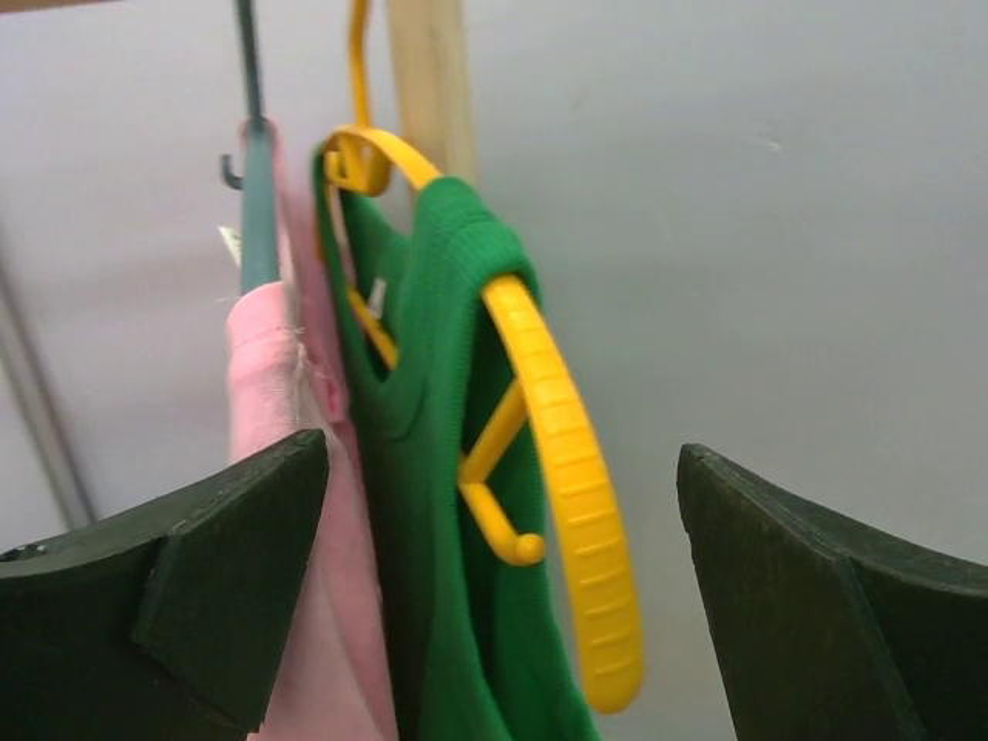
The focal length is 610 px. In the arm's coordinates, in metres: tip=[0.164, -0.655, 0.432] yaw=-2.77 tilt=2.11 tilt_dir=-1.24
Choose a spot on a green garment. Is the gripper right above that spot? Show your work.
Green garment: pixel (448, 463)
Where the gripper would land: (500, 450)
Gap right in the image ≈ -0.015 m
Gap up in the image ≈ 0.009 m (measured parallel to the ground, though from here the point appears below the landing spot)
Image right, in the arm's axes = (cos(yaw), sin(yaw)) = (cos(-2.77), sin(-2.77)) = (-0.932, -0.363)
Image up, in the arm's axes = (-sin(yaw), cos(yaw)) = (0.363, -0.932)
Move = gap right * image right + gap up * image up = -0.015 * (-0.932, -0.363) + 0.009 * (0.363, -0.932) = (0.017, -0.003) m
Goal = tip + move = (0.164, -0.655) + (0.017, -0.003) = (0.181, -0.658) m
Distance to move = sqrt(0.017^2 + (-0.003)^2) = 0.017 m
Lined up (within 0.02 m)? 0.017 < 0.02, so yes
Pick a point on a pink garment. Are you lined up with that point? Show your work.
Pink garment: pixel (266, 378)
Where the gripper would land: (500, 450)
Gap right in the image ≈ -0.056 m
Gap up in the image ≈ 0.004 m
Image right, in the arm's axes = (cos(yaw), sin(yaw)) = (cos(-2.77), sin(-2.77)) = (-0.932, -0.363)
Image up, in the arm's axes = (-sin(yaw), cos(yaw)) = (0.363, -0.932)
Move = gap right * image right + gap up * image up = -0.056 * (-0.932, -0.363) + 0.004 * (0.363, -0.932) = (0.054, 0.017) m
Goal = tip + move = (0.164, -0.655) + (0.054, 0.017) = (0.218, -0.638) m
Distance to move = sqrt(0.054^2 + 0.017^2) = 0.057 m
Lined up (within 0.02 m)? 0.057 >= 0.02, so no
